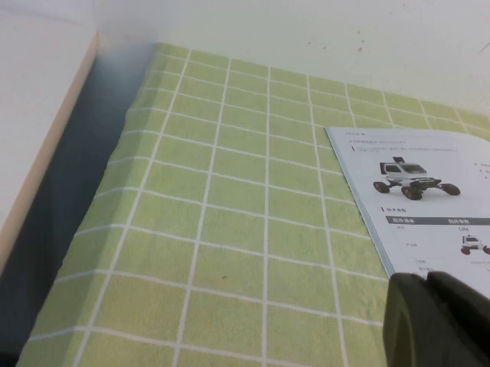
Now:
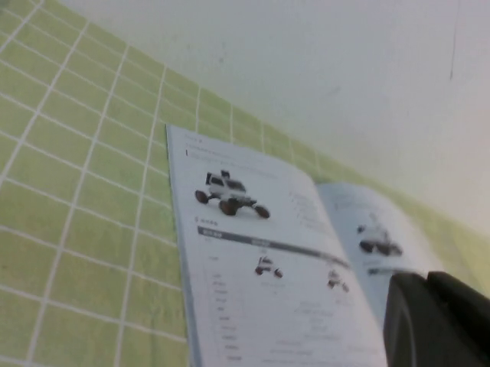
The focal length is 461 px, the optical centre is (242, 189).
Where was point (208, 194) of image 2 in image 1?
[387, 183]
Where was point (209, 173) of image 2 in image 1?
[382, 163]
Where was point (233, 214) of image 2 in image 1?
[420, 198]
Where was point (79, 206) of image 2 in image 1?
[271, 216]
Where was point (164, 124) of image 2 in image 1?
[322, 128]
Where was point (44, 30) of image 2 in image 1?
[200, 77]
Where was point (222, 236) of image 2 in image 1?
[414, 222]
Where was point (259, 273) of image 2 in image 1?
[467, 253]
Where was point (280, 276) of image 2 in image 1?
[489, 252]
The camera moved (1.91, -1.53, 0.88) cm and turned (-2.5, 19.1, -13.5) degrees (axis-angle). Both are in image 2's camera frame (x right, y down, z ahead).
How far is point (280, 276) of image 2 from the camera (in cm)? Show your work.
In image 1: (489, 252)
Lens distortion: small
With the camera's turn undone = (489, 252) rotated by (2.5, -19.1, 13.5) degrees = (300, 259)
Parallax in x = 300 - 280 = 20 px
Pixels from centre = 300 - 242 = 58 px
Depth = (focal length × move right - pixels from centre × move ahead) / parallax = (461 × 1.91 - 58 × 0.88) / 20 = (880.51 - 51.04) / 20 = 829.47 / 20 = 41.5 cm
